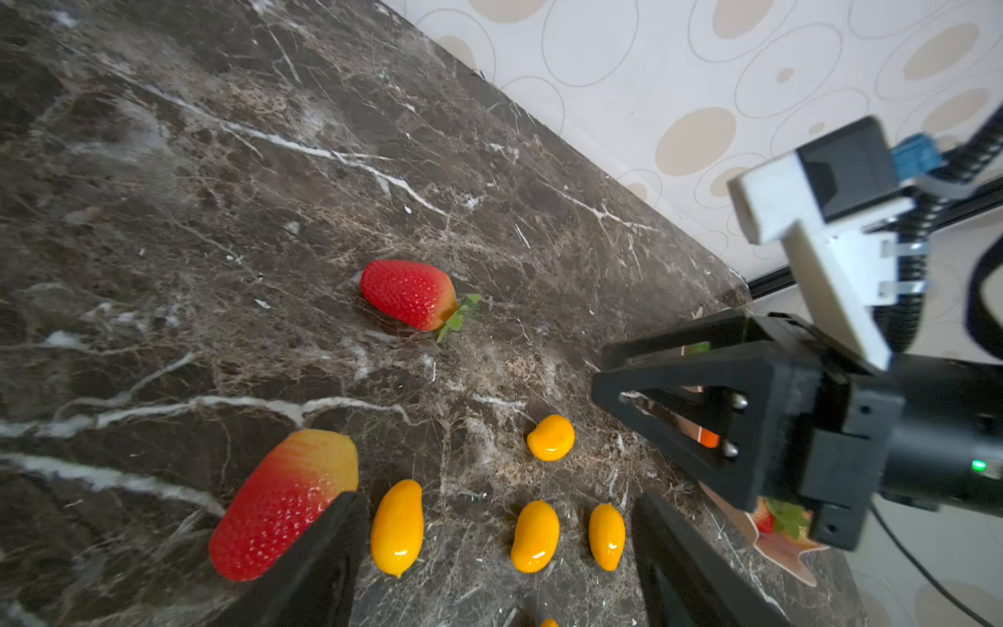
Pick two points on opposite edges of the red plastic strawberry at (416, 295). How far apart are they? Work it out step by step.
Actual span ≈ 3.8 cm
Opposite edges: (403, 322), (431, 266)
Span in the image = √((431 - 403)² + (322 - 266)²) = 63 px
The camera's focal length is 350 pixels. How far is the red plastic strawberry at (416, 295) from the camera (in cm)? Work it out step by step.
Depth = focal length × actual span / span in the image = 350 × 3.8 / 63 = 21.1 cm
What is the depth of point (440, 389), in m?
0.233
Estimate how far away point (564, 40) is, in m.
0.395
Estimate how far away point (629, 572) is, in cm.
27.4
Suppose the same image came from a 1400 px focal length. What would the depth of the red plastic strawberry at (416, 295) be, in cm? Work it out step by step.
Depth = focal length × actual span / span in the image = 1400 × 3.8 / 63 = 84.4 cm
